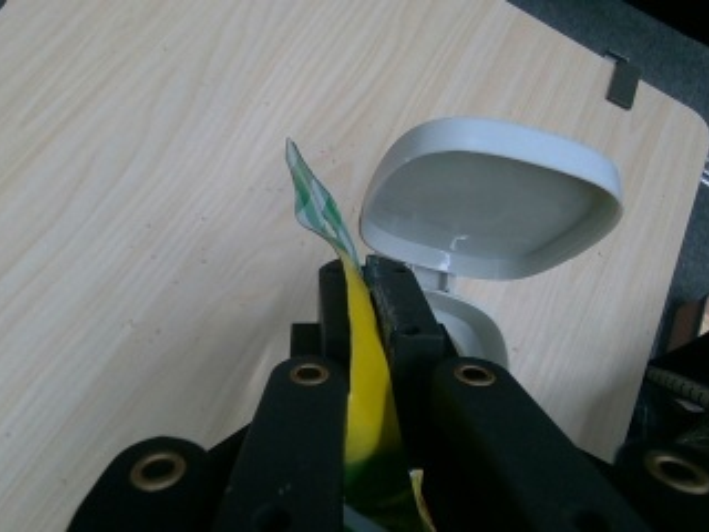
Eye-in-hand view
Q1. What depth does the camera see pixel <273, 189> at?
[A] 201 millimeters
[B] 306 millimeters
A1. B

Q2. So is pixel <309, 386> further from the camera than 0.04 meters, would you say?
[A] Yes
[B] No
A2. A

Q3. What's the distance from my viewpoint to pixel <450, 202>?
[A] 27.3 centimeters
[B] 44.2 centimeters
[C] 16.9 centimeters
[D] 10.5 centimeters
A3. C

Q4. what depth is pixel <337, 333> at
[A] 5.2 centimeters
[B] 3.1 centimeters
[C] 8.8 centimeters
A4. C

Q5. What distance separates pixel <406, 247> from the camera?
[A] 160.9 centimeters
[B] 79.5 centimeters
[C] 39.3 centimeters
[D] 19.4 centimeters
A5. D

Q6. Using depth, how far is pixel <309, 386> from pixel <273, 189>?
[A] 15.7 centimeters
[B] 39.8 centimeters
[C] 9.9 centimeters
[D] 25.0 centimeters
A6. D

